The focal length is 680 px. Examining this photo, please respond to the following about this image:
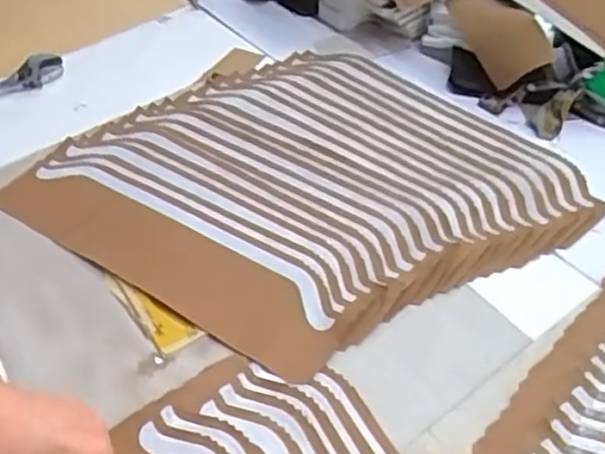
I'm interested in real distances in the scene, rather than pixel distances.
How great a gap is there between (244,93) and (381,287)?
339 mm

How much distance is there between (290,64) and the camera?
849 mm

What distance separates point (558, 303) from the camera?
573 mm

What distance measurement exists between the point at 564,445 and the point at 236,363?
240 millimetres

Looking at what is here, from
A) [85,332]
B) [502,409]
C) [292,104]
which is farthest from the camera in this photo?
[292,104]

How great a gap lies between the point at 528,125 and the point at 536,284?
8.55 inches

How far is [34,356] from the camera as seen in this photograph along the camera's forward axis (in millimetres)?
575

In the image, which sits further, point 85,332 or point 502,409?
point 85,332

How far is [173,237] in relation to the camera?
0.652 metres

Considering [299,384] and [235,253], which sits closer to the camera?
[299,384]

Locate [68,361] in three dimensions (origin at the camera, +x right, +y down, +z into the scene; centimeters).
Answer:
(-19.5, 11.2, 56.1)

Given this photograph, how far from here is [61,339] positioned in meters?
0.577

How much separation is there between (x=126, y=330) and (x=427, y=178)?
330 millimetres

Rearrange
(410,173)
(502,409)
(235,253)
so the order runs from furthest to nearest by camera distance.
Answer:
1. (410,173)
2. (235,253)
3. (502,409)

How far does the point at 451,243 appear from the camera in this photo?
61.3 centimetres

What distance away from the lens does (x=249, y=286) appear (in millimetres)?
607

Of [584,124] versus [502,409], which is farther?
[584,124]

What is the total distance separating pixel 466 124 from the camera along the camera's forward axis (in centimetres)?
76.0

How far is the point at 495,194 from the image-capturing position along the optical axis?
66.4 cm

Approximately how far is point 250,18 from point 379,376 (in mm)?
601

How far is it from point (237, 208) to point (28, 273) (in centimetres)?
20.7

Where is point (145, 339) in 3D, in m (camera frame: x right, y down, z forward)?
(-0.131, 0.094, 0.565)

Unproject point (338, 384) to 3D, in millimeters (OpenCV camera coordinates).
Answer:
(27, 119, 526)
